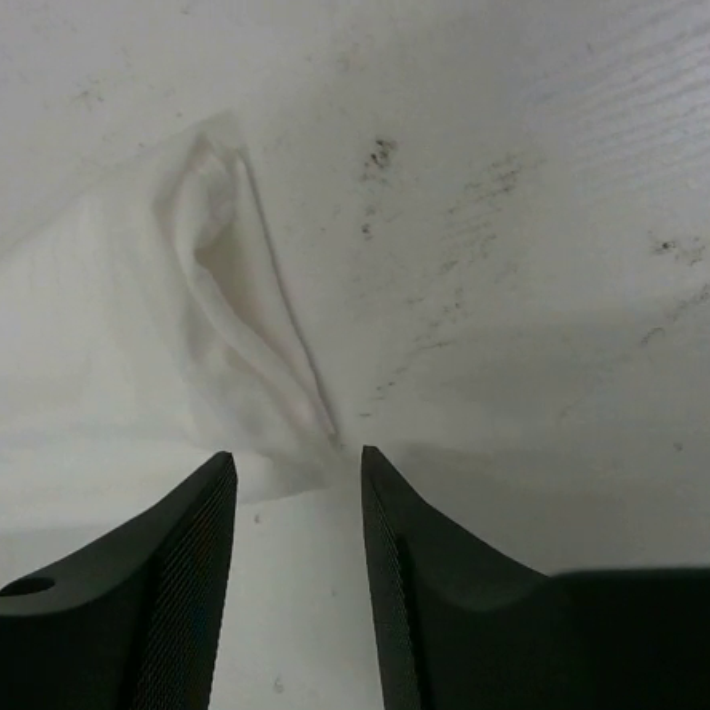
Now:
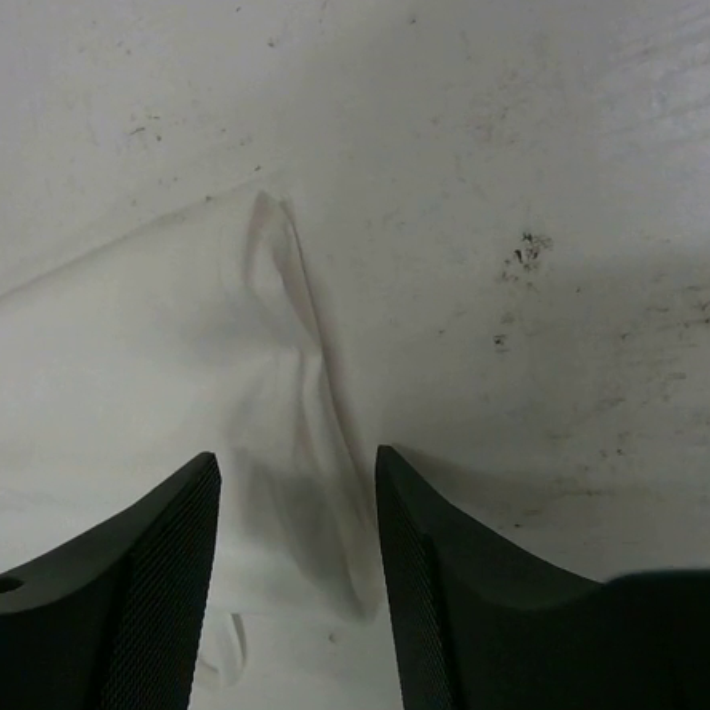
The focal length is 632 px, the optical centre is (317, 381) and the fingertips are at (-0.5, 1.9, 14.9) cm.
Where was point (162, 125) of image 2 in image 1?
[102, 88]
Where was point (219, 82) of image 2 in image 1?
[146, 46]
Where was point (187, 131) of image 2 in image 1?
[123, 91]
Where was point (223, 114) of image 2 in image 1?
[150, 72]
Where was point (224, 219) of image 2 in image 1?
[161, 162]
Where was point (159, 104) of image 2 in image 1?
[98, 70]
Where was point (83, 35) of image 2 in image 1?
[36, 18]
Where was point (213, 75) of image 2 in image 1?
[141, 41]
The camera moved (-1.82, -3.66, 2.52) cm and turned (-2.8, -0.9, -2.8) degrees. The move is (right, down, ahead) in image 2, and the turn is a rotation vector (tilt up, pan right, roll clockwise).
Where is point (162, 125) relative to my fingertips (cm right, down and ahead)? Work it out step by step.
In image 1: (102, 88)
Lens distortion: small
Without the rotation = (102, 88) rotated by (2.8, 0.9, 2.8) degrees = (123, 41)
Shift in y = 41 - 125 = -84 px
Pixels from centre = 41 - 381 = -340 px
Depth = (focal length · move down - pixels from centre · move ahead) / shift = (632 · (-3.66) - (-340) · 2.52) / (-84) = (-2313.12 - (-856.8)) / (-84) = -1456.32 / (-84) = 17.3 cm
Right of the camera = (x - centre x) · depth / focal length = (162 - 317) · 17.3 / 632 = -4.2 cm
Down from the camera = (y - centre y) · depth / focal length = (125 - 381) · 17.3 / 632 = -7.0 cm
Offset = (right, down, depth) - fingertips = (-4.2, -7.0, 17.3) - (-0.5, 1.9, 14.9) = (-3.7, -8.9, 2.4) cm
If I closed now, would that point be between the fingertips? no
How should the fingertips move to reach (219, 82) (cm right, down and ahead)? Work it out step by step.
In image 1: (146, 46)
Lens distortion: small
Without the rotation = (146, 46) rotated by (2.8, 0.9, 2.8) degrees = (170, -1)
Shift in y = -1 - 82 = -83 px
Pixels from centre = -1 - 381 = -382 px
Depth = (focal length · move down - pixels from centre · move ahead) / shift = (632 · (-3.66) - (-382) · 2.52) / (-83) = (-2313.12 - (-962.64)) / (-83) = -1350.48 / (-83) = 16.3 cm
Right of the camera = (x - centre x) · depth / focal length = (219 - 317) · 16.3 / 632 = -2.5 cm
Down from the camera = (y - centre y) · depth / focal length = (82 - 381) · 16.3 / 632 = -7.7 cm
Offset = (right, down, depth) - fingertips = (-2.5, -7.7, 16.3) - (-0.5, 1.9, 14.9) = (-2.0, -9.6, 1.4) cm
If I closed now, would that point be between the fingertips? no
